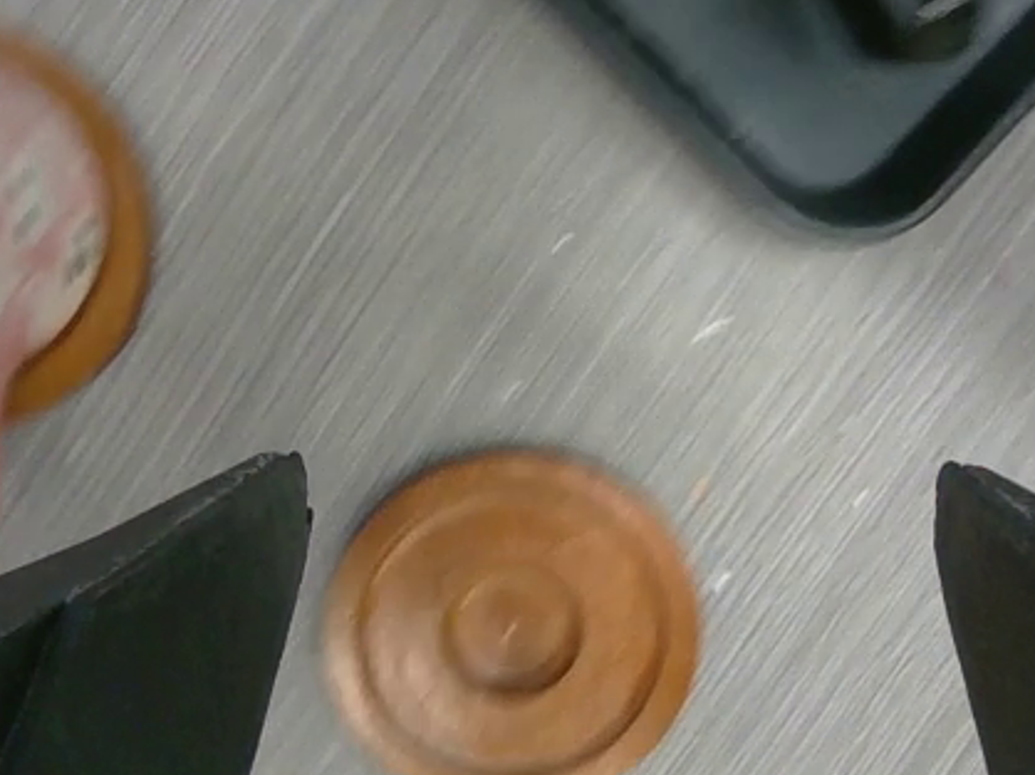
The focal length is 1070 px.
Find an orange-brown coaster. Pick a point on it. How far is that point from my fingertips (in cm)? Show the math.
Where the fingertips would meet: pixel (617, 482), depth ≈ 14.9 cm
Orange-brown coaster: pixel (508, 617), depth ≈ 31.3 cm
Ahead = object depth - fingertip depth = 31.3 - 14.9 = 16.4 cm
Right of the fingertips ≈ -3.5 cm
Down from the fingertips ≈ 5.9 cm
Total distance = √(ahead² + right² + down²) = √(16.4² + (-3.5)² + 5.9²) = 17.8 cm
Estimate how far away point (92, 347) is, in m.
0.286
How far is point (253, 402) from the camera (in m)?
0.302
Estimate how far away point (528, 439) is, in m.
0.314
